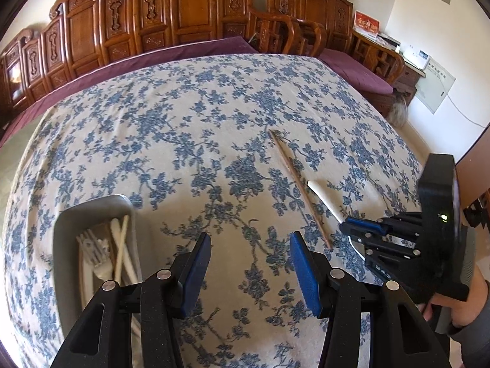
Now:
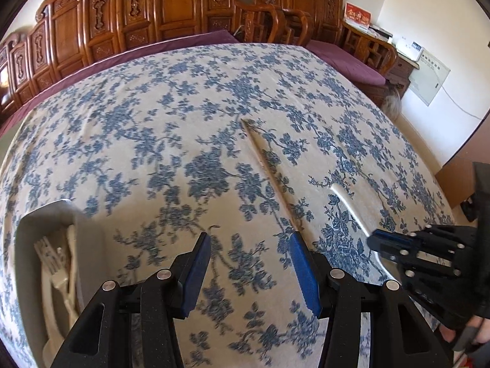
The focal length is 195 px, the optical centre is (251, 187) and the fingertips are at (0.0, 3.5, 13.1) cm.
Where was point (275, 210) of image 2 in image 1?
[301, 208]
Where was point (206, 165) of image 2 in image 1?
[243, 169]
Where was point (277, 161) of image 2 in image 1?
[301, 168]
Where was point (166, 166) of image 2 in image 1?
[207, 168]
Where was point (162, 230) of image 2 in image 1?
[208, 222]
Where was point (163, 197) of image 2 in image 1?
[207, 195]
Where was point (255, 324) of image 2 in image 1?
[287, 300]
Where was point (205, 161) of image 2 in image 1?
[242, 166]
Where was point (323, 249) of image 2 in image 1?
[339, 240]
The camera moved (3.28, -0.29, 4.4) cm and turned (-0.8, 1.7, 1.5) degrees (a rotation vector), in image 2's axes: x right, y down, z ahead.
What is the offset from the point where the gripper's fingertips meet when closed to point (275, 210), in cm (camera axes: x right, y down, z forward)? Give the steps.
Same point in image 1: (301, 208)
Lens distortion: too large to triangulate
Estimated depth ~ 20.3 cm
Right of the camera = (x - centre x) * depth / focal length = (275 - 251) * 20.3 / 195 = 2.5 cm
Down from the camera = (y - centre y) * depth / focal length = (210 - 187) * 20.3 / 195 = 2.4 cm
From the fingertips = (right, down, depth) - fingertips = (2.5, 2.4, 20.3) - (0.0, 3.5, 13.1) = (2.5, -1.1, 7.2) cm
Between the fingers? no
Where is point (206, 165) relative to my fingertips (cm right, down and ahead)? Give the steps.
Same point in image 1: (243, 169)
Lens distortion: small
Without the rotation = (243, 169) rotated by (0.8, -1.7, -1.5) degrees = (237, 167)
Parallax in x = 237 - 206 = 31 px
Pixels from centre = 237 - 251 = -14 px
Depth = (focal length * move right - pixels from centre * move ahead) / parallax = (195 * 3.28 - (-14) * 4.4) / 31 = (639.6 - (-61.6)) / 31 = 701.2 / 31 = 22.6 cm
Right of the camera ~ -5.3 cm
Down from the camera ~ -2.7 cm
From the fingertips = (right, down, depth) - fingertips = (-5.3, -2.7, 22.6) - (0.0, 3.5, 13.1) = (-5.3, -6.2, 9.5) cm
Between the fingers? no
